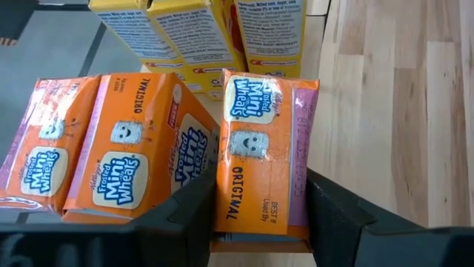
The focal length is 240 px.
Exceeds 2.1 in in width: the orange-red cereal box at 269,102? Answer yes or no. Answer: no
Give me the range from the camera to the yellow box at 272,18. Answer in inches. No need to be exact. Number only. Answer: 5
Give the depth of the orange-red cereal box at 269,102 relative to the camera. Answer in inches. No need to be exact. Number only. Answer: 4
